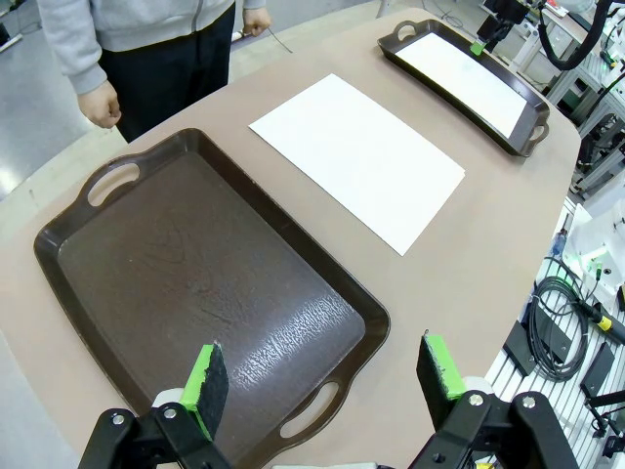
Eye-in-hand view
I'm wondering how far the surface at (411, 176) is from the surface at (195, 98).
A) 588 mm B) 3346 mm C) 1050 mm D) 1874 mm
A
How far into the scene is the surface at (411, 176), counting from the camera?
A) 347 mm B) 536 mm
B
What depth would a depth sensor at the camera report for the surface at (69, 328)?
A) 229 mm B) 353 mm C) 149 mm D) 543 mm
B
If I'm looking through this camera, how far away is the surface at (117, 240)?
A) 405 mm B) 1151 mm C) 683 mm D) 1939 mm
A
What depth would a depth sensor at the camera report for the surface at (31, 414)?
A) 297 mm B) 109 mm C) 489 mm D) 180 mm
A
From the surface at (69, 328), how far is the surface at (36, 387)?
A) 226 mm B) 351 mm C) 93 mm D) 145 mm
C
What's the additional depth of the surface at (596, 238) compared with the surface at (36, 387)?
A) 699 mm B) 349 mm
B
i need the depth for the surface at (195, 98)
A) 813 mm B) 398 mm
A
